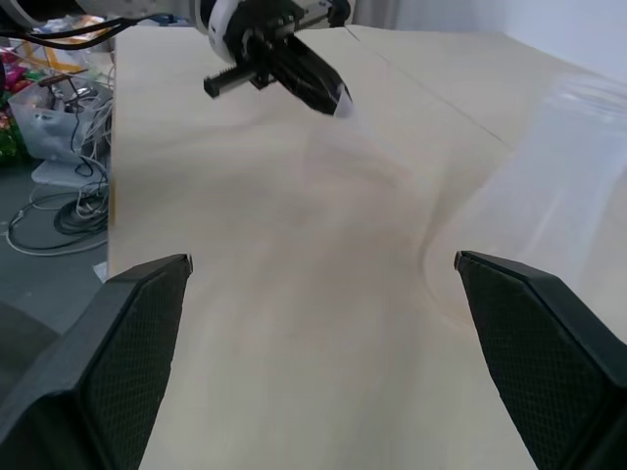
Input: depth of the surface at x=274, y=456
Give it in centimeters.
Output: 16.9 cm.
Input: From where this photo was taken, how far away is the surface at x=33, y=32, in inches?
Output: 12.9 in.
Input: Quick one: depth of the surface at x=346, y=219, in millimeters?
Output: 301 mm.
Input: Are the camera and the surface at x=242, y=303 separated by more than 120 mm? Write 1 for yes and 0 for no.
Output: 1
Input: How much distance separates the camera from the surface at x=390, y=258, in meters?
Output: 0.273 m.
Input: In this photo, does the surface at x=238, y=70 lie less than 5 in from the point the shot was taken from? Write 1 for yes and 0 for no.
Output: 0
